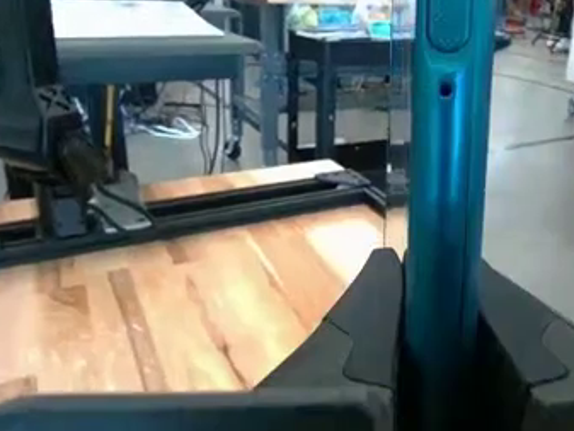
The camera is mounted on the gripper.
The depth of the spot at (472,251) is 7.4 centimeters.
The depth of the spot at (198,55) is 97.1 centimeters.
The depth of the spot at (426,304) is 7.6 centimeters.
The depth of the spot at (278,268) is 62.3 centimeters.
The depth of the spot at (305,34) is 227.3 centimeters.
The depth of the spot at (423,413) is 7.8 centimeters.
